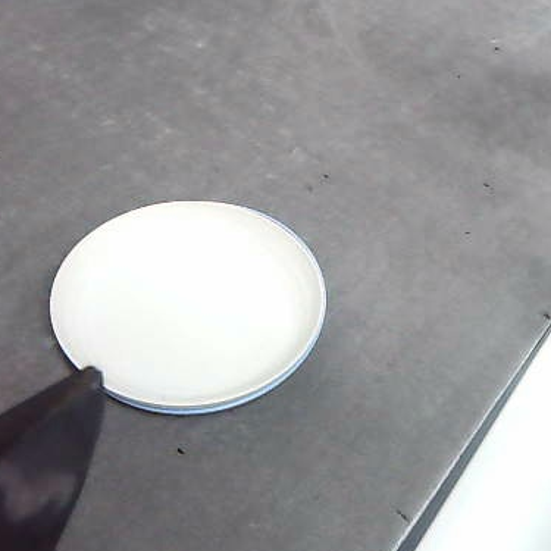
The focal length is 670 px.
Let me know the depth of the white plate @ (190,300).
21.5 in
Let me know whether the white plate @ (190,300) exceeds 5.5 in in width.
yes
